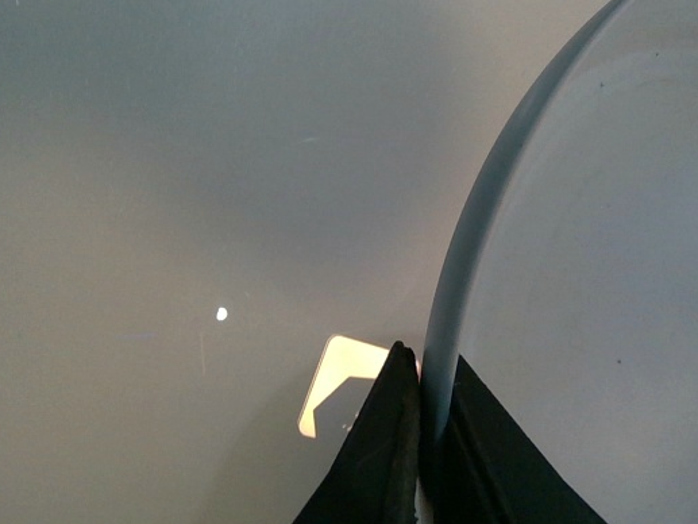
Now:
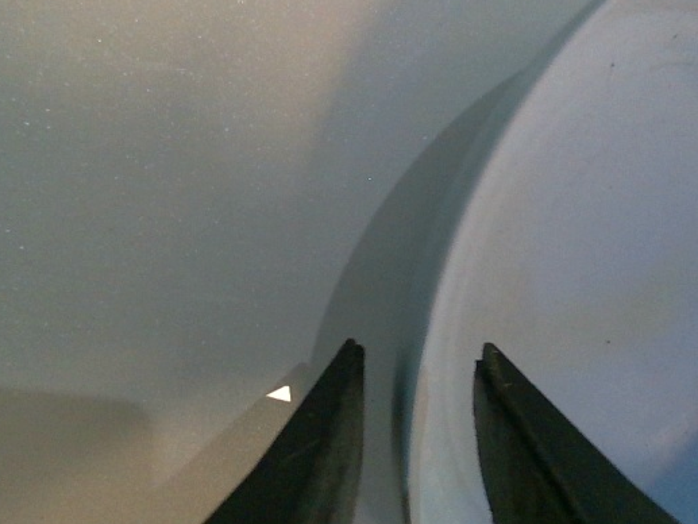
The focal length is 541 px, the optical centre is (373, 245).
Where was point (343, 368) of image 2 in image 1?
on the gripper
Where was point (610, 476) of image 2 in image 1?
on the gripper
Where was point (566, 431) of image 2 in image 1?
on the gripper
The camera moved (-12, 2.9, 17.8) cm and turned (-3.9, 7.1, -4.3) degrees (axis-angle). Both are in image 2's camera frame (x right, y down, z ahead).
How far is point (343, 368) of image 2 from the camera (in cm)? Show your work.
Match in image 1: it moves with the camera, so can't triangulate
Depth by eye ≈ 8.9 cm
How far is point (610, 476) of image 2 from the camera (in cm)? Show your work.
Match in image 1: it moves with the camera, so can't triangulate
Depth by eye ≈ 6.8 cm
